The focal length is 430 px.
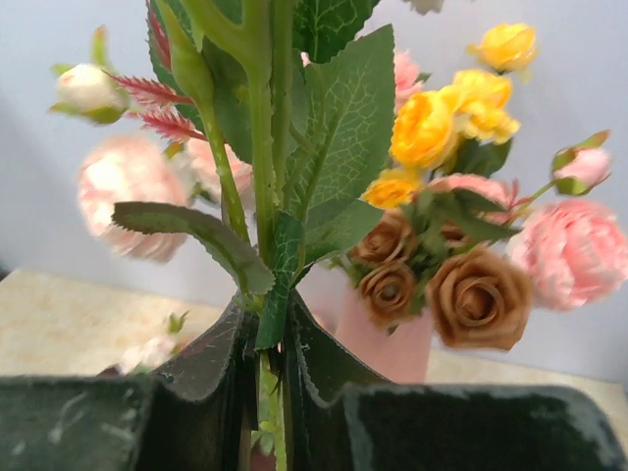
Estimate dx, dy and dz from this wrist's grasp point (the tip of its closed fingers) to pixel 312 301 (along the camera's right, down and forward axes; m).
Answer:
(0.012, 0.088, 0.554)

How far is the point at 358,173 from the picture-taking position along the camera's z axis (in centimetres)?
11.9

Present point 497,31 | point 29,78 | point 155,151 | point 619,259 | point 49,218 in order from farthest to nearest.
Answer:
point 49,218 → point 29,78 → point 497,31 → point 619,259 → point 155,151

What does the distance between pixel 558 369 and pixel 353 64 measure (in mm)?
710

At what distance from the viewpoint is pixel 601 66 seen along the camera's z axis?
0.429 m

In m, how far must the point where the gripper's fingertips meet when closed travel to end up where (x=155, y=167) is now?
0.106

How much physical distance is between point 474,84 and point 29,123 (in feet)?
2.068

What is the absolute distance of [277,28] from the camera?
0.286 feet

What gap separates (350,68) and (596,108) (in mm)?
447

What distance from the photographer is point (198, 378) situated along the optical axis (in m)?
0.073

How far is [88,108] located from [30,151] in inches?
23.25

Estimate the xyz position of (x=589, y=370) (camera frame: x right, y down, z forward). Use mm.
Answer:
(409, 201, 658)

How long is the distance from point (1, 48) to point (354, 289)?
22.90 inches

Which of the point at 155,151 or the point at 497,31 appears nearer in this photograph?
the point at 155,151

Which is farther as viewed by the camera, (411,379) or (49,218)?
(49,218)

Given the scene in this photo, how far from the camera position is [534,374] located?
0.667m

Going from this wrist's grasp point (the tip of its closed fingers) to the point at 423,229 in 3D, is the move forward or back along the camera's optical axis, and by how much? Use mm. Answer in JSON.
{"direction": "forward", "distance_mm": 169}

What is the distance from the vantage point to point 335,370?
0.262 ft

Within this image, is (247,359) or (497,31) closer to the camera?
(247,359)

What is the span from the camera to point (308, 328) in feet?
0.341

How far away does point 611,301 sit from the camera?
1.919ft

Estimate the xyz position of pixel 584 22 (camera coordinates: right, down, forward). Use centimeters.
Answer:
(25.0, -19.8, 41.1)

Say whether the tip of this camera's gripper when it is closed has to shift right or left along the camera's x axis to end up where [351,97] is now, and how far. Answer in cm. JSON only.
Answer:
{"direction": "right", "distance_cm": 2.5}

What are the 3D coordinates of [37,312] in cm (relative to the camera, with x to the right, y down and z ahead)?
(-51.0, 14.2, 74.0)

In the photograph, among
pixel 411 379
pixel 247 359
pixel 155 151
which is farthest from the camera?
pixel 411 379

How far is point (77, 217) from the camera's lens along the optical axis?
0.715 metres

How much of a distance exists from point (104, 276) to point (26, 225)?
0.172m
